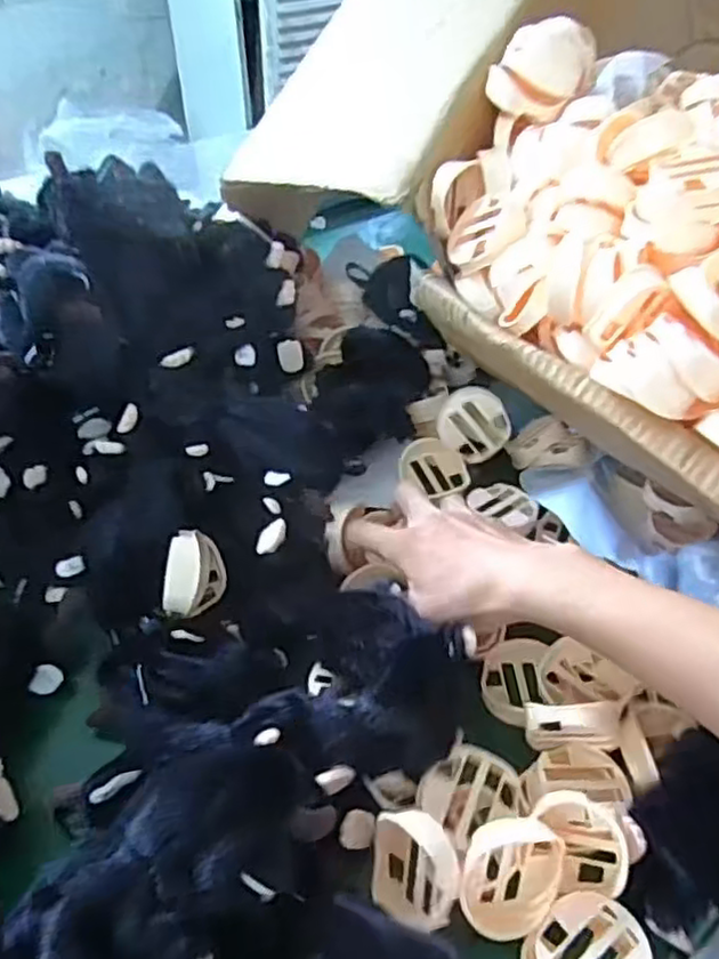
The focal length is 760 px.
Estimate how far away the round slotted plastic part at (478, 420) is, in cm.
62.3
